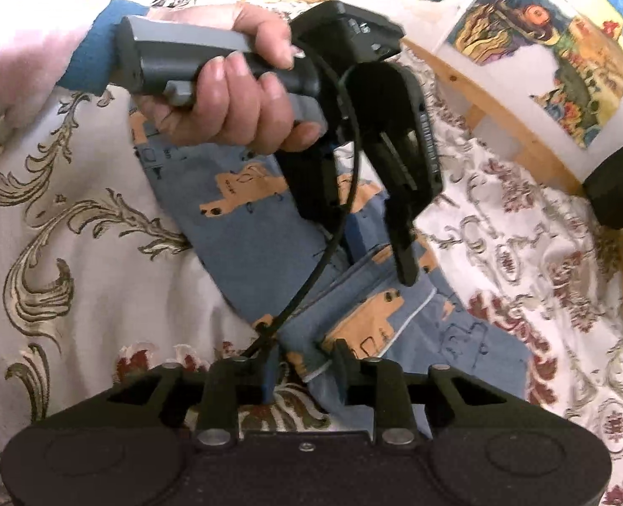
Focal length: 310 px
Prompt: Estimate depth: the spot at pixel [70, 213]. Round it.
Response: 15 centimetres

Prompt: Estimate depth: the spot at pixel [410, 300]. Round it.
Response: 22 centimetres

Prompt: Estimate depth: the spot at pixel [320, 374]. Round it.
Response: 16 centimetres

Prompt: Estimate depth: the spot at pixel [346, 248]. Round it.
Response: 24 centimetres

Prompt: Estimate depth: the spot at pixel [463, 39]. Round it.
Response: 67 centimetres

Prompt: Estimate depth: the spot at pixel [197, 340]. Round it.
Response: 15 centimetres

